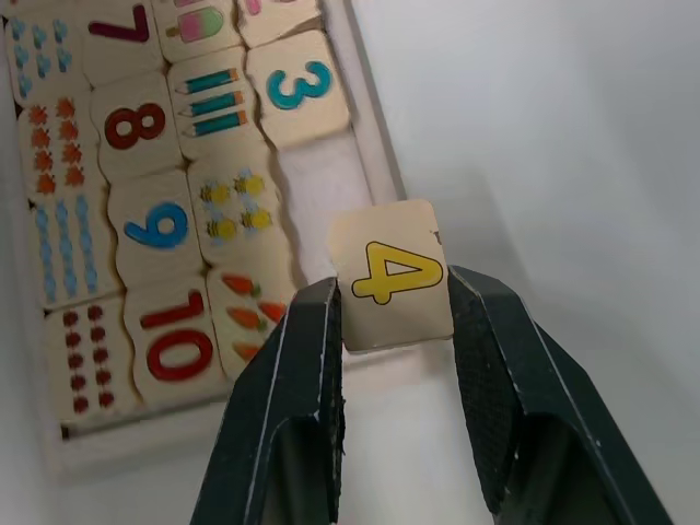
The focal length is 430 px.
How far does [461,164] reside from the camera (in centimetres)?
13.3

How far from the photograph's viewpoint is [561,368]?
64 millimetres

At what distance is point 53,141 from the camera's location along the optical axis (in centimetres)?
14.6

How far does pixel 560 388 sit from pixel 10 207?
0.579ft

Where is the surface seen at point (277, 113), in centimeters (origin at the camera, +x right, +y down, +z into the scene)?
(-2.3, -4.8, 13.8)

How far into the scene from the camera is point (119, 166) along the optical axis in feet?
0.466

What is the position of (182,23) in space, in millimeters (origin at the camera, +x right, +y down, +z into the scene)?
(-58, -82, 145)

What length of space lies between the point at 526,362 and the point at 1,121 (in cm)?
18.7

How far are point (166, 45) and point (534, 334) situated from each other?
0.486 ft

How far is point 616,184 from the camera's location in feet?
0.418

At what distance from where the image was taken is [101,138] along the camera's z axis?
0.144m

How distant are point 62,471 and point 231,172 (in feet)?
0.365

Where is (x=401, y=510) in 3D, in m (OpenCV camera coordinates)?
(0.016, 0.074, 0.124)

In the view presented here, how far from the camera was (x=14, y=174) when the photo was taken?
0.487ft

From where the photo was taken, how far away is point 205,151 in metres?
0.140

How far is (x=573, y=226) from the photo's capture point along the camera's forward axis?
0.127 metres

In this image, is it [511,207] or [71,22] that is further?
[71,22]

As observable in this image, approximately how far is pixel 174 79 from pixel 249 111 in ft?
0.098

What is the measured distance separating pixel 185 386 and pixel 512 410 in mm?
105
